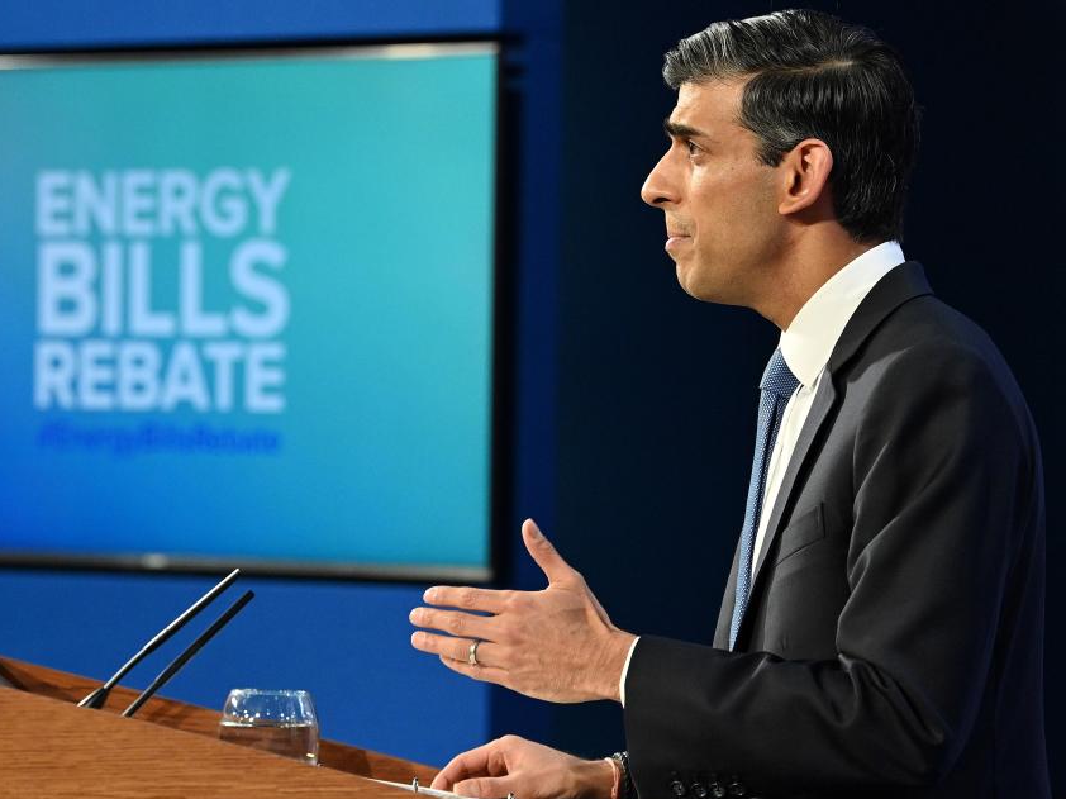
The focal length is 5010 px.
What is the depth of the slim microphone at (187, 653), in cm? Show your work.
Edges: (123, 716), (254, 591)
Real size across the view: about 13.8 cm
Apparent size = sqrt((254 - 123)^2 + (716 - 591)^2) = 181 px
Distance = focal length * real size / apparent size = 5010 * 13.8 / 181 = 382.0 cm
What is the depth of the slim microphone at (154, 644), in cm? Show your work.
Edges: (85, 707), (240, 571)
Real size across the view: about 15.8 cm
Apparent size = sqrt((240 - 85)^2 + (707 - 571)^2) = 206 px
Distance = focal length * real size / apparent size = 5010 * 15.8 / 206 = 384.3 cm
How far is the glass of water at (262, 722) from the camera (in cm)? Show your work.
Edges: (223, 704), (319, 731)
Real size across the view: about 7.5 cm
Apparent size = sqrt((319 - 223)^2 + (731 - 704)^2) = 100 px
Distance = focal length * real size / apparent size = 5010 * 7.5 / 100 = 375.8 cm
